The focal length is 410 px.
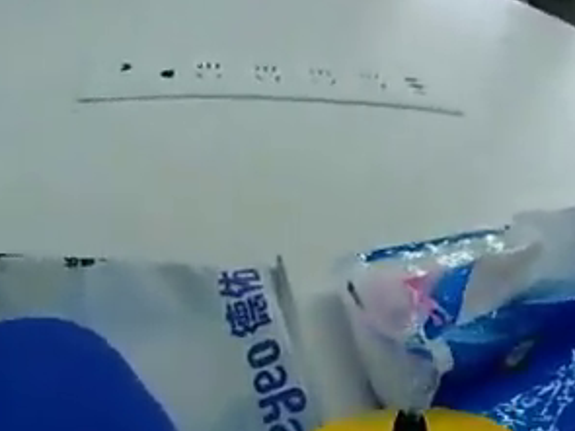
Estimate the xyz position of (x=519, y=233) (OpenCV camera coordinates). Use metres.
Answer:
(0.080, 0.006, 0.128)

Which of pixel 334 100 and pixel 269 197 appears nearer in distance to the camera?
pixel 269 197

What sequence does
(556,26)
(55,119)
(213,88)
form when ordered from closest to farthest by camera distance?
(55,119)
(213,88)
(556,26)

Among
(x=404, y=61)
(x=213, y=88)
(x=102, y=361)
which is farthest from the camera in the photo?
(x=404, y=61)

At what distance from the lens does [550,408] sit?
106mm

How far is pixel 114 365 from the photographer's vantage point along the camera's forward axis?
0.417ft

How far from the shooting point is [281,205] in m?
0.208

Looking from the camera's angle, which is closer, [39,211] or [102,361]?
[102,361]

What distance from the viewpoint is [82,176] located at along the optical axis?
0.652 ft

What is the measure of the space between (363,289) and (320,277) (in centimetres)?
5.6

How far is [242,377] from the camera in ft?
0.439

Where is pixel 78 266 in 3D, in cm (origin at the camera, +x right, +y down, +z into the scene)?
(-8.4, 1.8, 14.9)

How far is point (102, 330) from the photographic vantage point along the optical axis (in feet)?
0.444

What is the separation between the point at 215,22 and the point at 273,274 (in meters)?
0.269

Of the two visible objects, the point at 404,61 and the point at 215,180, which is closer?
the point at 215,180

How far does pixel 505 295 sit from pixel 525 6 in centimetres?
95.6

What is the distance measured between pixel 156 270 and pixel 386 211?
0.125m

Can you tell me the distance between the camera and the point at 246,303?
0.491 feet

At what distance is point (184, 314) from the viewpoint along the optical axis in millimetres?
147

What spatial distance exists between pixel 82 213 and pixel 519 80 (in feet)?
1.471

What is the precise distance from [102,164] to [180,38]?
0.153 metres

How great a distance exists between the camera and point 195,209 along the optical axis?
0.649ft

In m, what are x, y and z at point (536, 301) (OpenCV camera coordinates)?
(0.081, 0.028, 0.116)
